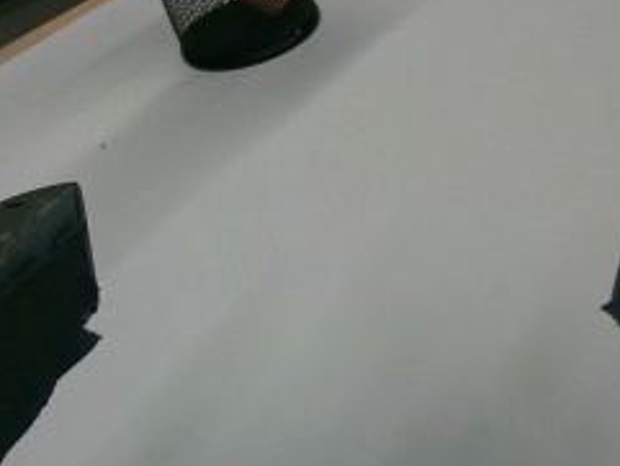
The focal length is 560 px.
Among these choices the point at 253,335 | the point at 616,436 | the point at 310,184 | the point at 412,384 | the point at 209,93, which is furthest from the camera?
the point at 209,93

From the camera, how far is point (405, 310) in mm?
162

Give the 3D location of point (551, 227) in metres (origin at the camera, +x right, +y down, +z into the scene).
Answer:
(0.075, -0.002, 0.171)

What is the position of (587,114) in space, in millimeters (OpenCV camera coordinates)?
(103, -44, 206)

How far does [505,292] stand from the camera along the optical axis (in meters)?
0.159

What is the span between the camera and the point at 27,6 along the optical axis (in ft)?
5.302

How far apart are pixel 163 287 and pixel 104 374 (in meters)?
0.035

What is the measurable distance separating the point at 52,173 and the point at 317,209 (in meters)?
0.142

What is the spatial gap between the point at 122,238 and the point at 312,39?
0.516 ft

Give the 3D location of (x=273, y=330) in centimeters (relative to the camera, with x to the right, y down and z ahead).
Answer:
(-1.1, 2.9, 16.8)

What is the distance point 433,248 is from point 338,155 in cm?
6.5

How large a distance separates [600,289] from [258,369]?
97mm

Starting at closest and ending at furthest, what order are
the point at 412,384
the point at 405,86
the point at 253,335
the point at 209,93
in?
the point at 412,384
the point at 253,335
the point at 405,86
the point at 209,93

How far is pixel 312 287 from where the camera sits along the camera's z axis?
0.581 ft

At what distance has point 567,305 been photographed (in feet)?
0.494

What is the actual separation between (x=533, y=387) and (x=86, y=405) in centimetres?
12.5

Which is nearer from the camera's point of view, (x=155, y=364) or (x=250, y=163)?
(x=155, y=364)

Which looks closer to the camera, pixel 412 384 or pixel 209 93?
pixel 412 384

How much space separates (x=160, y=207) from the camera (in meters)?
0.227

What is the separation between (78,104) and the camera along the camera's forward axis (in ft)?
1.040

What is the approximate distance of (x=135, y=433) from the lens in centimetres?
15.3

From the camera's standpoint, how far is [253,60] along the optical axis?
297 mm

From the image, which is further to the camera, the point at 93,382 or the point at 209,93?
the point at 209,93
